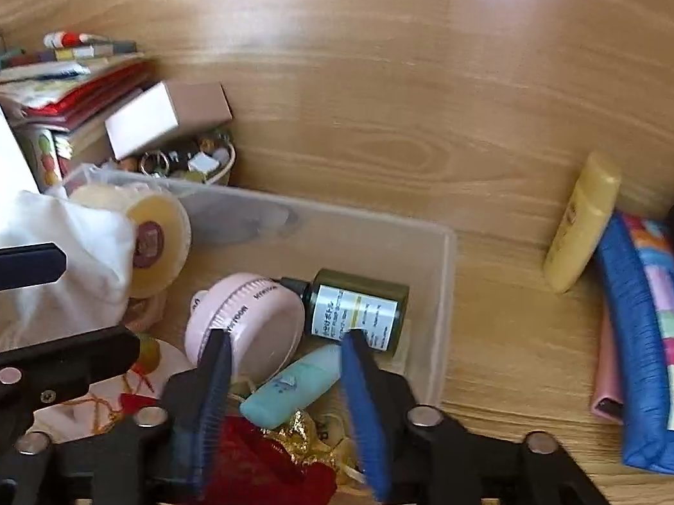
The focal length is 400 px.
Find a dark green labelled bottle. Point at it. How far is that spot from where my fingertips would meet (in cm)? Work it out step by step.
Where the fingertips would meet: pixel (286, 353), depth ≈ 12.9 cm
Dark green labelled bottle: pixel (341, 303), depth ≈ 20.3 cm
Forward = object depth − fingertip depth = 20.3 − 12.9 = 7.4 cm
Right of the fingertips ≈ 2.9 cm
Down from the fingertips ≈ -0.6 cm
Total distance = √(forward² + right² + down²) = √(7.4² + 2.9² + (-0.6)²) = 8.0 cm
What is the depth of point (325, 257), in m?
0.232
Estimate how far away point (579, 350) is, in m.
0.205
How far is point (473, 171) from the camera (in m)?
0.270
